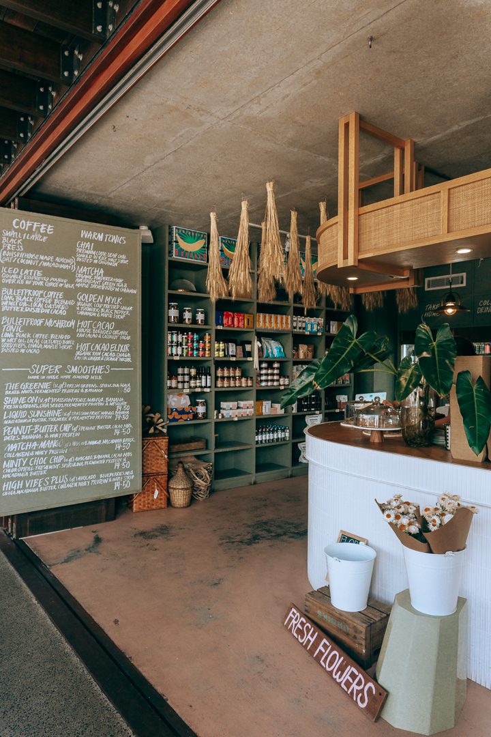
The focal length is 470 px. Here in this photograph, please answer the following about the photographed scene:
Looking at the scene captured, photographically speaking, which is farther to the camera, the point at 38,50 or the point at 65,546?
the point at 65,546

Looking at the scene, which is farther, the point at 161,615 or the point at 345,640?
the point at 161,615

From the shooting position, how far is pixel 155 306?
16.2ft

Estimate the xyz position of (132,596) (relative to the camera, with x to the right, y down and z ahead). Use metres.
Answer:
(-0.68, 1.37, 2.79)

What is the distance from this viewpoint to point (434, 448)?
2.49 m

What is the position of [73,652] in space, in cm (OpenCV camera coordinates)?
(-83, 137, 225)

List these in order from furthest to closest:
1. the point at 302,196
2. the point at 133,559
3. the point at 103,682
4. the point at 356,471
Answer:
the point at 302,196 → the point at 133,559 → the point at 356,471 → the point at 103,682

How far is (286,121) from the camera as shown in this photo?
276 cm

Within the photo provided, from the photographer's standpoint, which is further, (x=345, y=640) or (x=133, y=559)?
(x=133, y=559)

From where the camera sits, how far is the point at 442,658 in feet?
5.75

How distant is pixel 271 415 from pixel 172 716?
154 inches

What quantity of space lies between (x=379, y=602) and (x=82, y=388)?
2.77 meters

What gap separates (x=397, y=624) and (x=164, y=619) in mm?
1313

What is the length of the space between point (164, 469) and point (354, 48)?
12.1ft

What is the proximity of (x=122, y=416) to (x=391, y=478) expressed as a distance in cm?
257

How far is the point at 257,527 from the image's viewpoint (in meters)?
3.99

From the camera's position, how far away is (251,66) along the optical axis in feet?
7.37

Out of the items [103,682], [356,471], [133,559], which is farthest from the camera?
[133,559]

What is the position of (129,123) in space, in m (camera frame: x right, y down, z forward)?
(-0.69, -1.46, 2.77)

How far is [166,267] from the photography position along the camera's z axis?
4.76 meters

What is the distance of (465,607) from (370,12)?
2.45m

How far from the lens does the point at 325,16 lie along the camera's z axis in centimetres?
193

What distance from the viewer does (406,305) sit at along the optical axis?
4.41 metres
